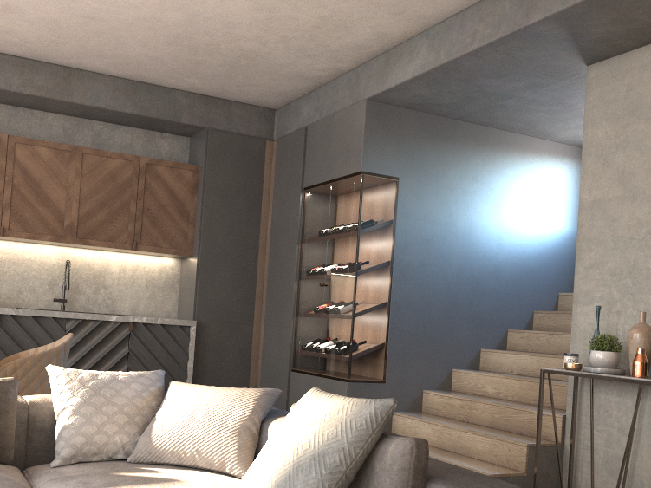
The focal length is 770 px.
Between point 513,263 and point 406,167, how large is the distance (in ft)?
4.34

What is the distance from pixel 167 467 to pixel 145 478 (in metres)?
0.21

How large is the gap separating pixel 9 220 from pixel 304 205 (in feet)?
8.28

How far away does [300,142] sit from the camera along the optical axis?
6.97 m

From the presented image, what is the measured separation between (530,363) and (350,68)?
2.73m

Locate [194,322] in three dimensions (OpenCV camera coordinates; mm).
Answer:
(-1194, 719, 6920)

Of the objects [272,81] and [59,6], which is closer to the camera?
[59,6]

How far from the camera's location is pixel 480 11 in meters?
4.89

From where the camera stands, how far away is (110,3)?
5.30 metres

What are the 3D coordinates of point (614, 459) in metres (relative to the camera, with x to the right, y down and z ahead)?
(1.70, 1.27, 4.45)

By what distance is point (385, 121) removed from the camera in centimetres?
611

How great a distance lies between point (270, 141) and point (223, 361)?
7.11ft

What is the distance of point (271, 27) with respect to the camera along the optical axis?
18.2 feet

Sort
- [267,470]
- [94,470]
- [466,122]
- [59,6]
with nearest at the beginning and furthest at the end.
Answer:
[267,470]
[94,470]
[59,6]
[466,122]

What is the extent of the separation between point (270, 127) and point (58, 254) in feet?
7.67

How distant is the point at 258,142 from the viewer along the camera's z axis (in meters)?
7.44

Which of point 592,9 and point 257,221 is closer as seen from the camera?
point 592,9

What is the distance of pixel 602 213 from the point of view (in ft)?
15.7

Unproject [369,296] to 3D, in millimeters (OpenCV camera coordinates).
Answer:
(343, 412, 5945)

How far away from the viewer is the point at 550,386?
4622 mm

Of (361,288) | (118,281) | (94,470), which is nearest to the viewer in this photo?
(94,470)

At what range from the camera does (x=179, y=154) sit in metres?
7.59

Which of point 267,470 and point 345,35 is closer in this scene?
point 267,470
